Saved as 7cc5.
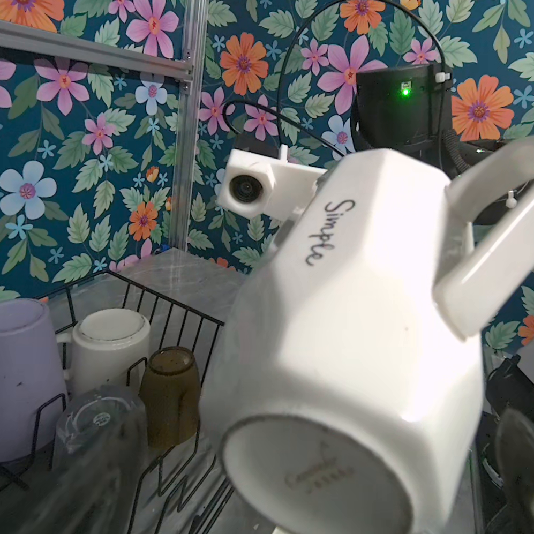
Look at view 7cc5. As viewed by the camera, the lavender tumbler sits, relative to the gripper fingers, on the left.
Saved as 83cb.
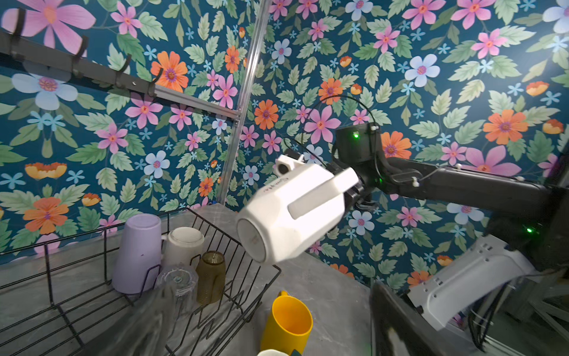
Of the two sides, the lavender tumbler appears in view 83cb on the left.
